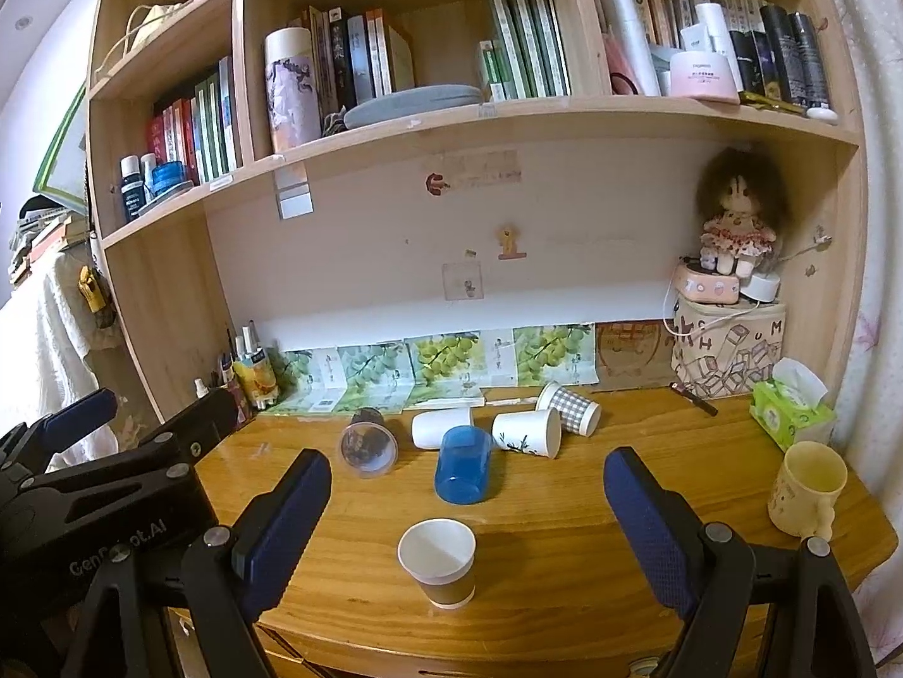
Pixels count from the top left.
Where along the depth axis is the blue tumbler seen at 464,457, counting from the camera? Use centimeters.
48.0 centimeters
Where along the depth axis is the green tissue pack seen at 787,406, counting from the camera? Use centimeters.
41.3 centimeters
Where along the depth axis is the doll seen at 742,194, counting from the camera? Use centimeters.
47.6 centimeters
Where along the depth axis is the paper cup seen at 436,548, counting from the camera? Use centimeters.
33.1 centimeters
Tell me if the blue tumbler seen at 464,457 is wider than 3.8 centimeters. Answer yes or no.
yes
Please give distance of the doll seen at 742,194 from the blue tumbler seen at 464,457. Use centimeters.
58.4 centimeters
